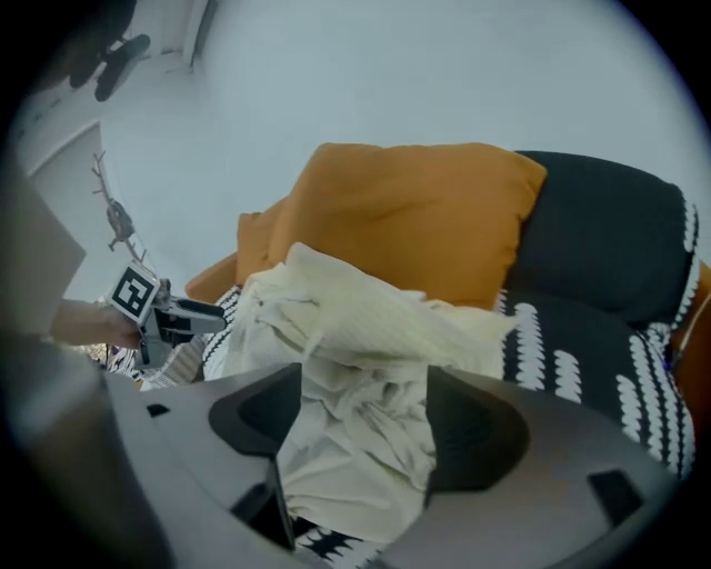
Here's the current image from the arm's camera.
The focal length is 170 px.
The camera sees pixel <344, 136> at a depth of forty-one centimetres.
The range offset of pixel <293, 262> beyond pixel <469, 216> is eleven centimetres.
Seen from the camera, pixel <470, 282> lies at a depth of seventeen centimetres.
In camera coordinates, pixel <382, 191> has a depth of twenty-one centimetres.
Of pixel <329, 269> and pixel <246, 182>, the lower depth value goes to pixel <329, 269>.
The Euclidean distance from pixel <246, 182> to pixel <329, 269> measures one hundred twenty centimetres.
